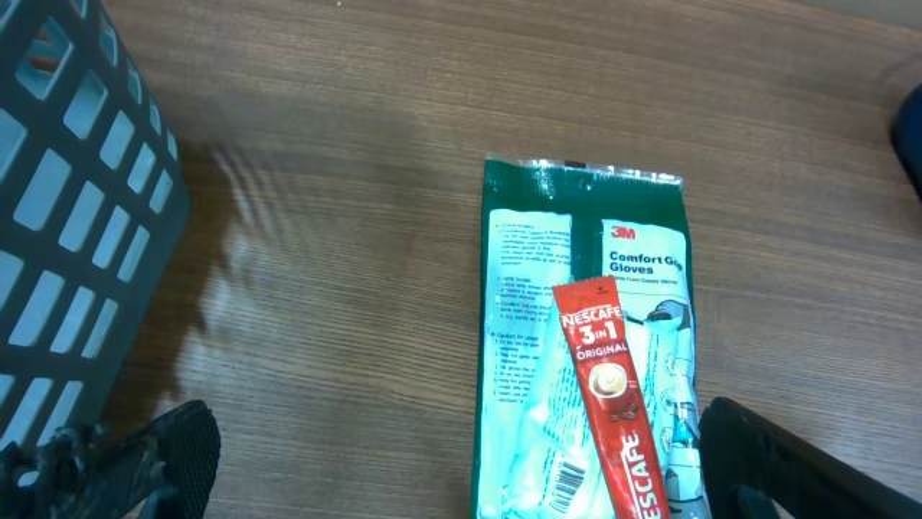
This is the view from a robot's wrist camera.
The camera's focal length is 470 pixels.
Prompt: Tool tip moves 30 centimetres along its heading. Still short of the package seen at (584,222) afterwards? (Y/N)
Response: N

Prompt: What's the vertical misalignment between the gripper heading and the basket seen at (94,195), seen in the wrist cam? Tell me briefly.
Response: About 1.6 centimetres up.

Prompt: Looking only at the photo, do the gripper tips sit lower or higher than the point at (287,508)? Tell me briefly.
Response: The gripper tips are higher in the photo.

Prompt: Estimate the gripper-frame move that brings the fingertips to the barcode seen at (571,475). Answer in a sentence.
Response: 5.2 centimetres to the right, 11.7 centimetres down and 8.3 centimetres forward to get there.

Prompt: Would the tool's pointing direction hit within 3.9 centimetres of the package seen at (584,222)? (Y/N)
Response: N

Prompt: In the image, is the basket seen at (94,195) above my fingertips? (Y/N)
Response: Y.

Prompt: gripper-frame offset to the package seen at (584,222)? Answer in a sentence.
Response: Move the gripper 7.6 centimetres to the right, 3.5 centimetres down and 20.2 centimetres forward.

